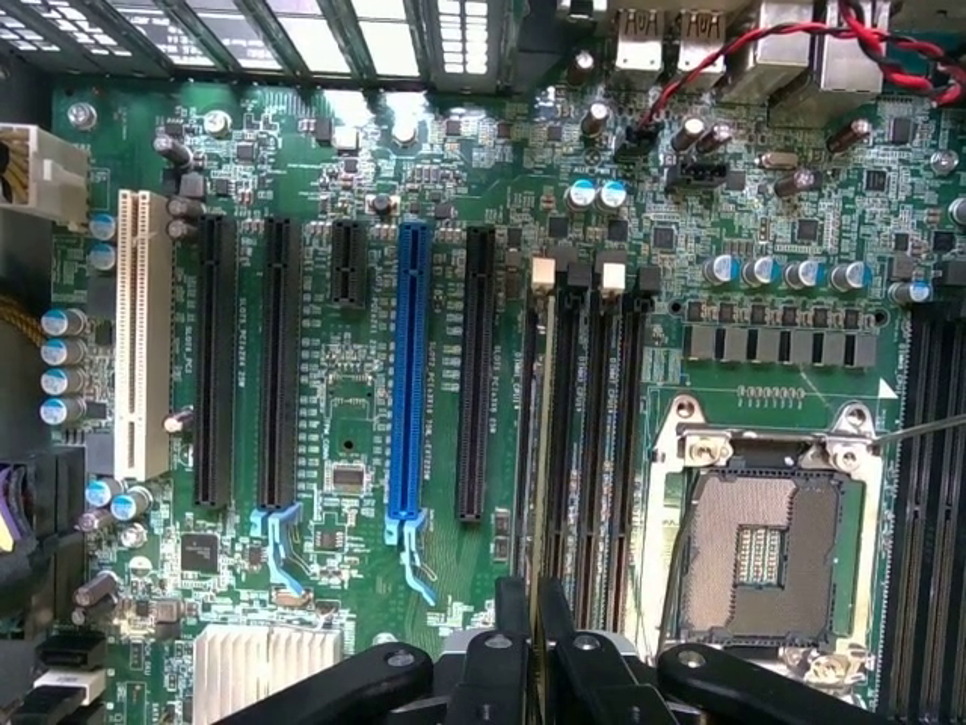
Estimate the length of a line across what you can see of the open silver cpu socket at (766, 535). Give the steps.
True span ~ 7.8 cm
Opposite edges: (646, 518), (874, 552)
Span in the image = sqrt((874 - 646)**2 + (552 - 518)**2) = 231 px
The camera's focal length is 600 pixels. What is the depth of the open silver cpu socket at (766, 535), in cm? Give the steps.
Depth = focal length * true span / span in the image = 600 * 7.8 / 231 = 20.3 cm
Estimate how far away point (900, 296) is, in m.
0.187
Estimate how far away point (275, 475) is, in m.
0.186
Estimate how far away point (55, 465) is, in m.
0.179
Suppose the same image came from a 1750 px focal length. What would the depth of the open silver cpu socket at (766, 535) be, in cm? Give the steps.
Depth = focal length * true span / span in the image = 1750 * 7.8 / 231 = 59.1 cm
